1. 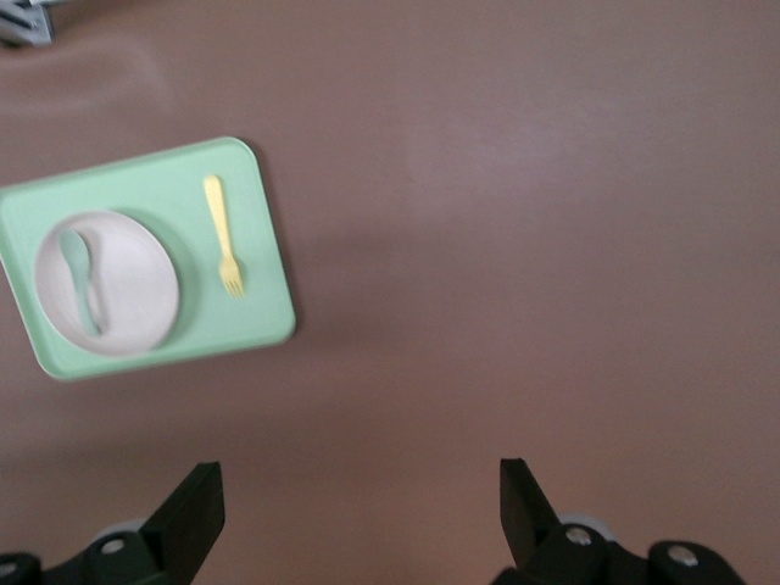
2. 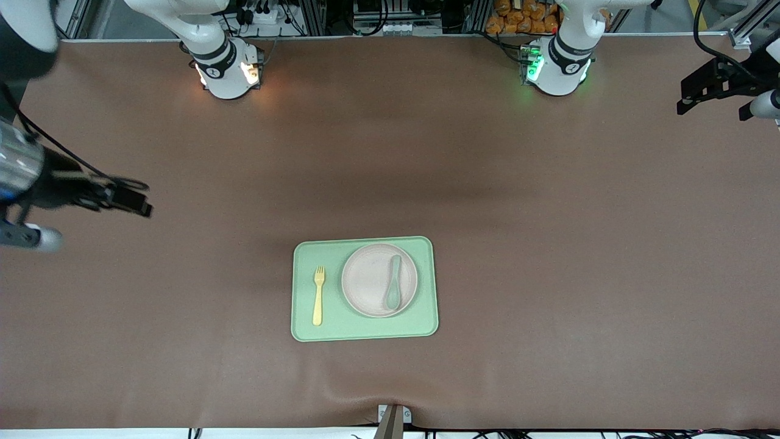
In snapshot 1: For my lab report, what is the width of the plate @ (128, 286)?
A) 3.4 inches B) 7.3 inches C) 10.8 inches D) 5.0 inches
B)
